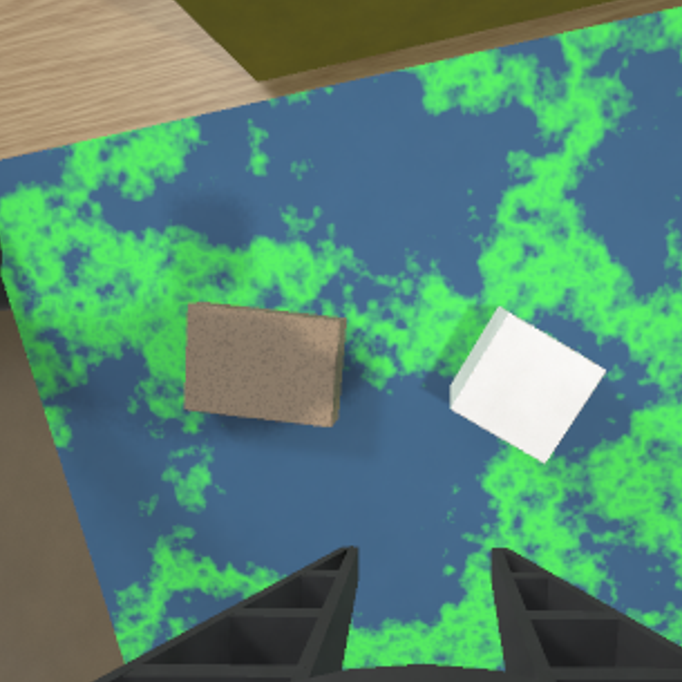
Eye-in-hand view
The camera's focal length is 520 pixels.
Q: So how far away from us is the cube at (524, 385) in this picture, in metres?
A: 0.269
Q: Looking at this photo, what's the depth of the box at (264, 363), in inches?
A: 13.5
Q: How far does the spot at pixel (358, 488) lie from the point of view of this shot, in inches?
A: 14.3
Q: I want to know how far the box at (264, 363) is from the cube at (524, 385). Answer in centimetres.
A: 16.3
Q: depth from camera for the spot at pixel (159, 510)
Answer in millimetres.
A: 399
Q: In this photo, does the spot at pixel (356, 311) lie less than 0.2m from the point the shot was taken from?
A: No.
